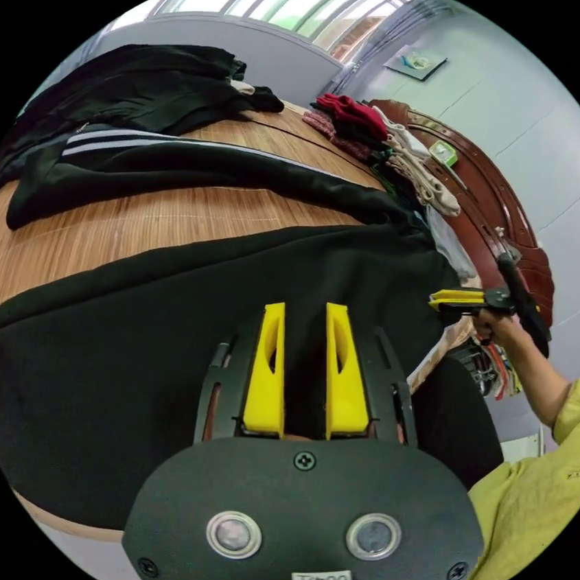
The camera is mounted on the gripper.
Along the camera's viewing axis, how much farther is pixel (321, 241) than pixel (156, 451), in centimeters? Format: JSON
Answer: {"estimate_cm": 17.2}
Which of these two is further from the camera: pixel (292, 300), pixel (265, 217)? Format: JSON
Answer: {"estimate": "pixel (265, 217)"}
Determine the distance from pixel (366, 174) to pixel (321, 241). Give it in centimeters. Format: JSON
Answer: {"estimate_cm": 78.4}
Please tell me the depth of pixel (169, 316) as seen from the camera. Give it in centimeters. Format: JSON
Answer: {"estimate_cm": 13.5}
I wonder if pixel (366, 174) is further away from the camera than pixel (224, 168). Format: JSON
Answer: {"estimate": true}
what's the real distance pixel (224, 168) to pixel (265, 217)
Give it in centimeters. Format: JSON
Answer: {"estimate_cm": 10.0}
